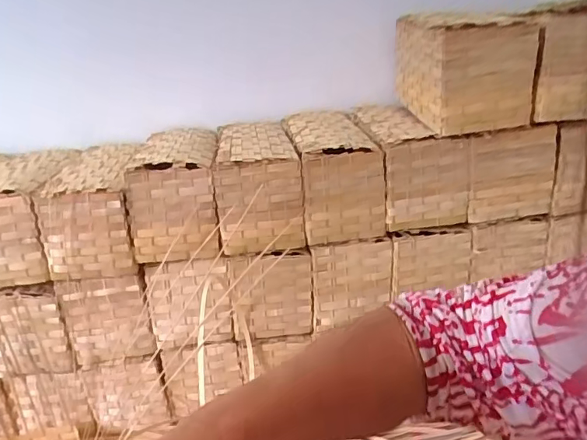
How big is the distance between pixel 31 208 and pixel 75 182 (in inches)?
4.24

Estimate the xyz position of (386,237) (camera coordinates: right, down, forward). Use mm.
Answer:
(206, 39, 1107)

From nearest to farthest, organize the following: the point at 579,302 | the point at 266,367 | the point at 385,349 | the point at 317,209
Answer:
1. the point at 579,302
2. the point at 385,349
3. the point at 317,209
4. the point at 266,367

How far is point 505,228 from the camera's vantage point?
110.7cm

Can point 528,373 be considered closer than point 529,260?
Yes

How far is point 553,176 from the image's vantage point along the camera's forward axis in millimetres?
1052

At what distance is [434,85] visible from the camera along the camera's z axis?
38.89 inches

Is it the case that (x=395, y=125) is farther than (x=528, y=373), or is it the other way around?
(x=395, y=125)

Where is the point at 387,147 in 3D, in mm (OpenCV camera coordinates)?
(194, -150, 1027)

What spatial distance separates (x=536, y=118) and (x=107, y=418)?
3.829ft

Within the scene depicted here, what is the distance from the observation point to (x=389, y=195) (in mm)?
1050

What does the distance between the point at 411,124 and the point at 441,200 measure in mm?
185

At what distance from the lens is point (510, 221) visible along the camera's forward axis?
110.2 cm

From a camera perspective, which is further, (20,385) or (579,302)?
(20,385)

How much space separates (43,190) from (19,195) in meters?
0.050

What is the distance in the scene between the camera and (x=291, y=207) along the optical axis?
1050 millimetres

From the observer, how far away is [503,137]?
1018 millimetres

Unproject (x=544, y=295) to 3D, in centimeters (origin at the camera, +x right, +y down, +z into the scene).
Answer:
(14.6, 4.4, 29.1)

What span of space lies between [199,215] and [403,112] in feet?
1.874

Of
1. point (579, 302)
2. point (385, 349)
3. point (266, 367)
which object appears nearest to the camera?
point (579, 302)

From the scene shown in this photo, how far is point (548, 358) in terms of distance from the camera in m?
0.282

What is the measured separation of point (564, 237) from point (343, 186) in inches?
20.34

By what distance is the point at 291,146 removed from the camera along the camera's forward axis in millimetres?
1120
